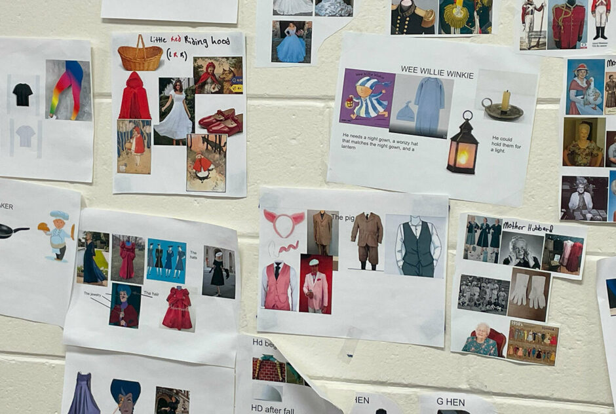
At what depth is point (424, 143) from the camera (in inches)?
34.1

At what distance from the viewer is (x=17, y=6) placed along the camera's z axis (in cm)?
91

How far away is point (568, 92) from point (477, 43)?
15cm

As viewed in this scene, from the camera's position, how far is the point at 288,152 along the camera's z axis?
896mm

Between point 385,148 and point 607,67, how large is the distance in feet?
1.13

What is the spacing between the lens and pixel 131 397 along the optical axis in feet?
3.19

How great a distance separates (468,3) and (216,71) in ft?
1.32

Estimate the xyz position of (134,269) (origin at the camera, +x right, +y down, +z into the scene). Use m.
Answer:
(-0.30, 0.11, 0.95)

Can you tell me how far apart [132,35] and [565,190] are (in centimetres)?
72

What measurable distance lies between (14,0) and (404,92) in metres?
0.65

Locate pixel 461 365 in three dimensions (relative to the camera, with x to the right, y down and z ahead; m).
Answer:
(0.25, 0.26, 0.90)

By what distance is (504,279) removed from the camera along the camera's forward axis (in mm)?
875

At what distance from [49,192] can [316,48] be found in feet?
1.69

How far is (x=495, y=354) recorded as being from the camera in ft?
2.91

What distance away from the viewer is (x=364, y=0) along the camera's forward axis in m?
0.85

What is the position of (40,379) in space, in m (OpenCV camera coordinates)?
(-0.47, 0.31, 0.99)

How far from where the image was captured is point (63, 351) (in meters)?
0.98

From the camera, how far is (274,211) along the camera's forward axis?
91 cm
